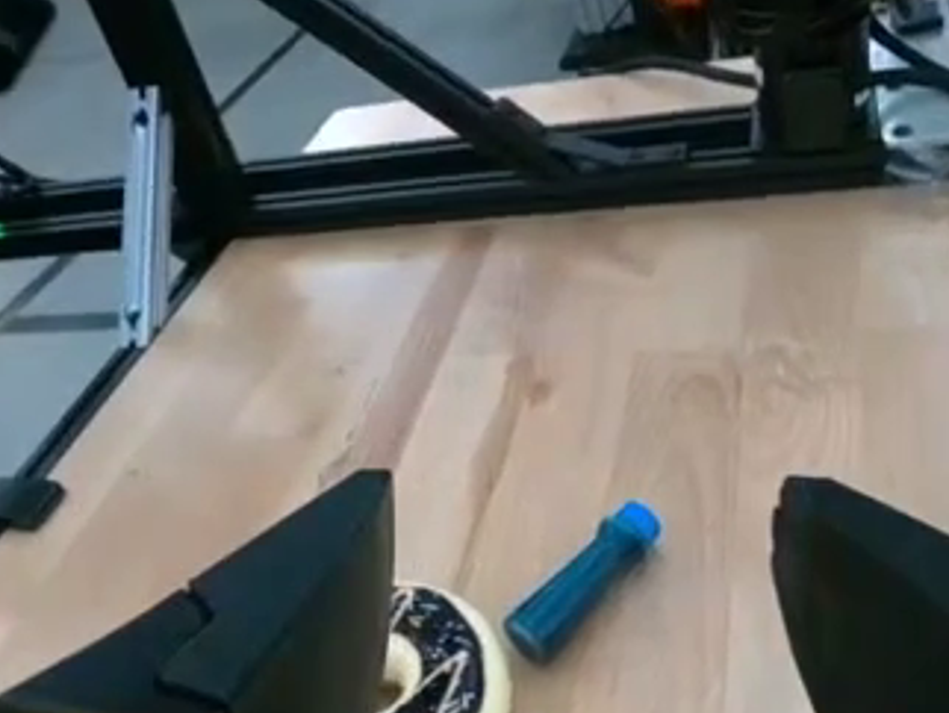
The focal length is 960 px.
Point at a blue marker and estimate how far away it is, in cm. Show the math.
Position in the image: (590, 578)
Endpoints: (519, 647), (652, 514)
Size in pixels = sqrt((652 - 519)^2 + (647 - 514)^2) = 188 px
True size: about 6.5 cm
Distance from the camera = focal length * true size / size in pixels = 960 * 6.5 / 188 = 33.2 cm
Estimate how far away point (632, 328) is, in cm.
44.3
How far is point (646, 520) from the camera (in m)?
0.327
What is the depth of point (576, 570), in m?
0.317
